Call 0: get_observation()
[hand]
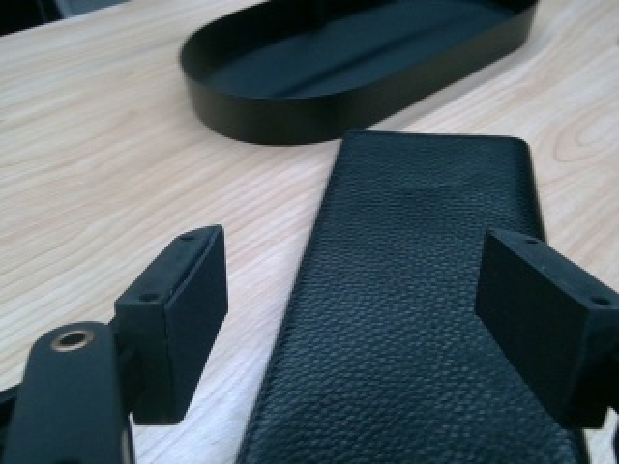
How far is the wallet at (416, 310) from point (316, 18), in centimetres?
29.5 centimetres
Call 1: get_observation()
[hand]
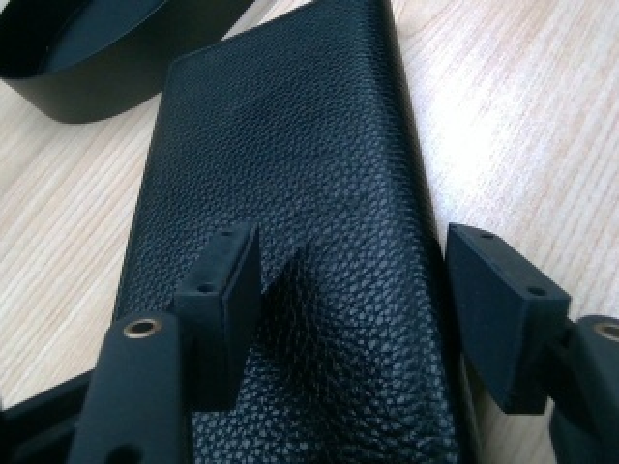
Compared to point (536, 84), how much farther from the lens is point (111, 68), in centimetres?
5.8 centimetres
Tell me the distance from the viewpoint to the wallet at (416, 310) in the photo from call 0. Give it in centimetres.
15.0 centimetres
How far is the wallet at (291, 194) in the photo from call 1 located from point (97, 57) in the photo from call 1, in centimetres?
13.3 centimetres
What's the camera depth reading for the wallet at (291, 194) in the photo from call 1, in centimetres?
11.2 centimetres
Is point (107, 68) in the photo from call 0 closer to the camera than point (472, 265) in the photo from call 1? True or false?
False
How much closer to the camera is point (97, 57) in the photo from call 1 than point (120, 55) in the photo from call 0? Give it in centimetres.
17.5 centimetres
